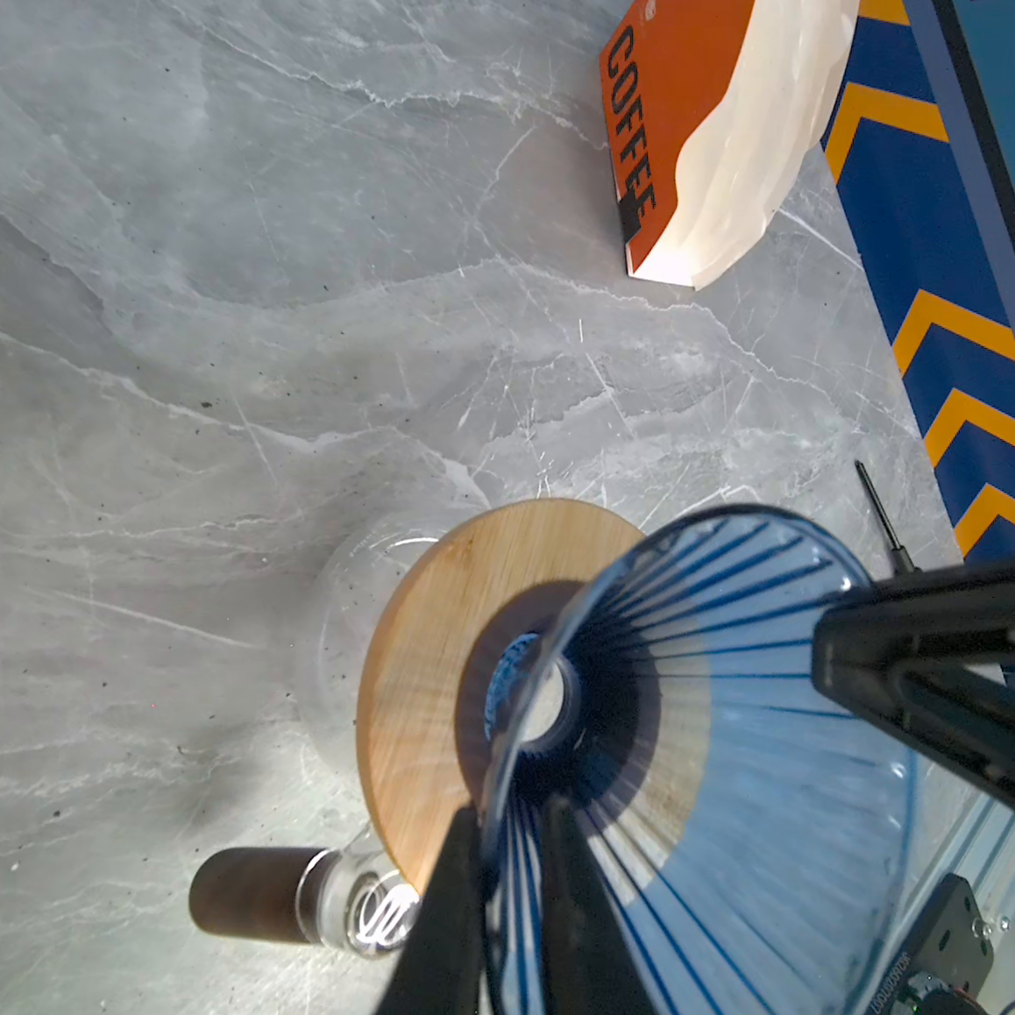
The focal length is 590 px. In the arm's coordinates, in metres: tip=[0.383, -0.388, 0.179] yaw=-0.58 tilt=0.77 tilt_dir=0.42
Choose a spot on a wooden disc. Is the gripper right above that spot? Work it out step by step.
Wooden disc: pixel (431, 677)
Going straight down, the gripper lands at: (424, 776)
Offset right in the image ≈ 0.001 m
Offset up in the image ≈ 0.019 m
Image right, in the arm's axes = (cos(yaw), sin(yaw)) = (cos(-0.58), sin(-0.58)) = (0.836, -0.548)
Image up, in the arm's axes = (-sin(yaw), cos(yaw)) = (0.548, 0.836)
Move = offset right × image right + offset up × image up = 0.001 × (0.836, -0.548) + 0.019 × (0.548, 0.836) = (0.011, 0.015) m
Goal = tip + move = (0.383, -0.388) + (0.011, 0.015) = (0.394, -0.373) m
Length of the move = √(0.011² + 0.015²) = 0.019 m
Lined up (within 0.02 m)? 0.019 < 0.02, so yes
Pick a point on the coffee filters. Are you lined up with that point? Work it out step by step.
Coffee filters: pixel (760, 112)
Going straight down, the gripper lands at: (424, 776)
Offset right in the image ≈ 0.166 m
Offset up in the image ≈ 0.240 m
Image right, in the arm's axes = (cos(yaw), sin(yaw)) = (cos(-0.58), sin(-0.58)) = (0.836, -0.548)
Image up, in the arm's axes = (-sin(yaw), cos(yaw)) = (0.548, 0.836)
Move = offset right × image right + offset up × image up = 0.166 × (0.836, -0.548) + 0.240 × (0.548, 0.836) = (0.270, 0.110) m
Goal = tip + move = (0.383, -0.388) + (0.270, 0.110) = (0.653, -0.278) m
Length of the move = √(0.270² + 0.110²) = 0.292 m
Lined up (within 0.02 m)? 0.292 ≥ 0.02, so no
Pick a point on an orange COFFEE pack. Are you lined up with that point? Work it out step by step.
Orange COFFEE pack: pixel (668, 121)
Going straight down, the gripper lands at: (424, 776)
Offset right in the image ≈ 0.144 m
Offset up in the image ≈ 0.253 m
Image right, in the arm's axes = (cos(yaw), sin(yaw)) = (cos(-0.58), sin(-0.58)) = (0.836, -0.548)
Image up, in the arm's axes = (-sin(yaw), cos(yaw)) = (0.548, 0.836)
Move = offset right × image right + offset up × image up = 0.144 × (0.836, -0.548) + 0.253 × (0.548, 0.836) = (0.259, 0.133) m
Goal = tip + move = (0.383, -0.388) + (0.259, 0.133) = (0.642, -0.255) m
Length of the move = √(0.259² + 0.133²) = 0.291 m
Lined up (within 0.02 m)? 0.291 ≥ 0.02, so no
